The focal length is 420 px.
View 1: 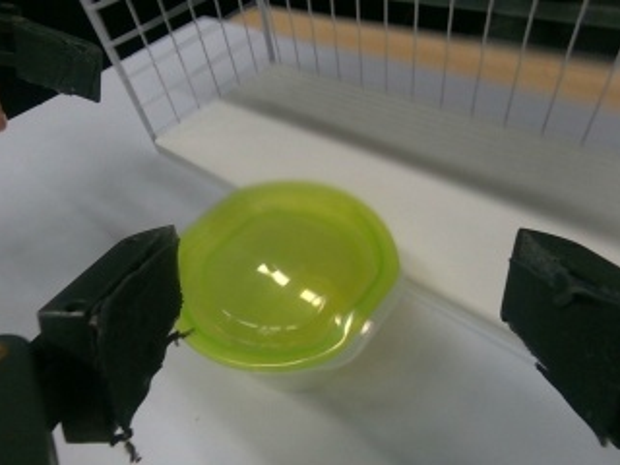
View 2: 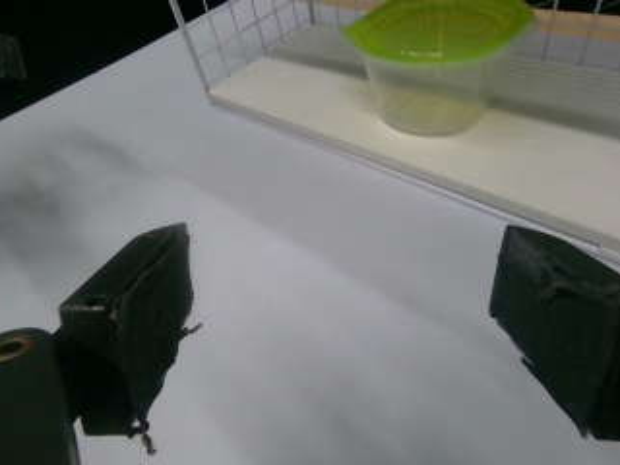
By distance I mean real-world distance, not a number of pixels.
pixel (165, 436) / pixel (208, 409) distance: 2 centimetres
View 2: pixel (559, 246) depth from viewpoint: 8 centimetres
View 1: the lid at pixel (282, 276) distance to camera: 20 centimetres
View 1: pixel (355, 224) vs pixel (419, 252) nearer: pixel (355, 224)
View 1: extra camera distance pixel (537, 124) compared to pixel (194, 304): 13 centimetres
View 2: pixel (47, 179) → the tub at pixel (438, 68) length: 33 centimetres
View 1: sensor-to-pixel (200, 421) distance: 21 centimetres
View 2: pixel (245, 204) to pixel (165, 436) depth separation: 10 centimetres
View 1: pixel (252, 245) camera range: 21 centimetres
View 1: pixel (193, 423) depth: 21 centimetres
